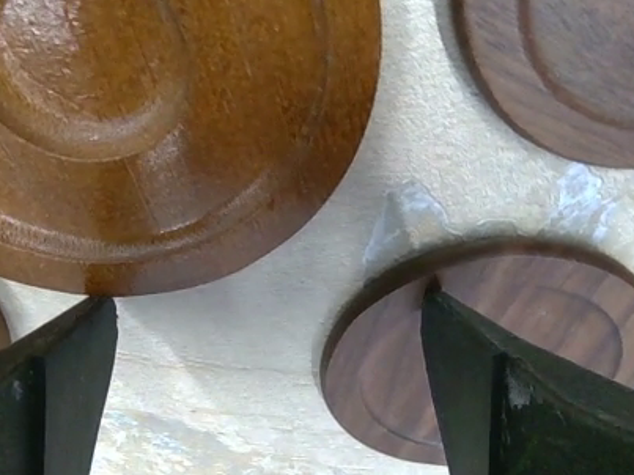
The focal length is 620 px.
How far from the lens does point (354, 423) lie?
7.21 inches

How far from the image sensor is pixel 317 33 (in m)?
0.107

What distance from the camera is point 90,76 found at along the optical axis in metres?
0.111

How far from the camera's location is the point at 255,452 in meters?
0.203

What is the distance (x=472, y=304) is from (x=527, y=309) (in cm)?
1.4

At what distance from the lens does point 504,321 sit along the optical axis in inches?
6.30

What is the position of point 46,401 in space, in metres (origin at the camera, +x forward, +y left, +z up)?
(0.100, 0.045, -0.028)

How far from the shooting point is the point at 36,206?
124mm

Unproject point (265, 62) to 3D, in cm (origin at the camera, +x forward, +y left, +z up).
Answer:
(11.0, 0.9, 3.1)

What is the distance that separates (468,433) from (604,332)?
0.225 feet

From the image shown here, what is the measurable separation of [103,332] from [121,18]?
6.8 cm

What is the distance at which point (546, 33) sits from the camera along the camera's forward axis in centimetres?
11.2

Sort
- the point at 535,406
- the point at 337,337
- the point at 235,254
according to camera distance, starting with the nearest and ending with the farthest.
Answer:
the point at 535,406 → the point at 235,254 → the point at 337,337

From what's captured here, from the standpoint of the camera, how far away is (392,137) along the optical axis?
0.430ft

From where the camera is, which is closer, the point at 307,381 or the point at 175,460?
the point at 307,381

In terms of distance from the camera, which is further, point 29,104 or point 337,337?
point 337,337

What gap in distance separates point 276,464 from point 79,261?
0.112 m

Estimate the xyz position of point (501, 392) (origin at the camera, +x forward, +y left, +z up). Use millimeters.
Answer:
(99, -29, -24)

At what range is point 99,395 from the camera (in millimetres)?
132

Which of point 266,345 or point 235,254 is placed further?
point 266,345

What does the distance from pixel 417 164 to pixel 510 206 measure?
0.026m

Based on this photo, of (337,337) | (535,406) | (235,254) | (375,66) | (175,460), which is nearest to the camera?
(535,406)
